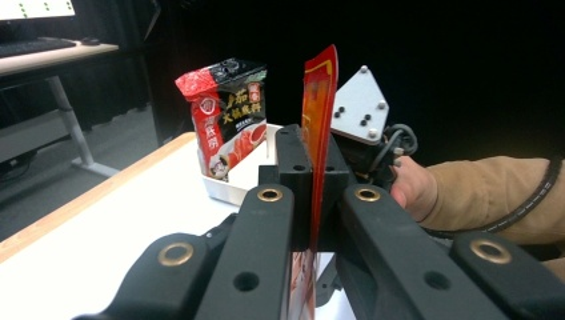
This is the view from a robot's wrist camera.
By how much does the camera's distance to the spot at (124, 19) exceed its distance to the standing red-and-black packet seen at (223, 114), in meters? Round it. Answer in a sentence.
With the standing red-and-black packet seen at (223, 114) set to zero depth, the spot at (124, 19) sits at 1.78 metres.
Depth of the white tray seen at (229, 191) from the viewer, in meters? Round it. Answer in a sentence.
Seen from the camera, the white tray seen at (229, 191) lies at a depth of 0.46 metres.
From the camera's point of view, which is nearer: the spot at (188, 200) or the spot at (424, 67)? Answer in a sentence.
Of the spot at (188, 200) and the spot at (424, 67), the camera is closer to the spot at (188, 200).
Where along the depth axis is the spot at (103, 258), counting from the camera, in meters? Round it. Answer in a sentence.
The estimated depth of the spot at (103, 258) from the camera is 0.39 metres.
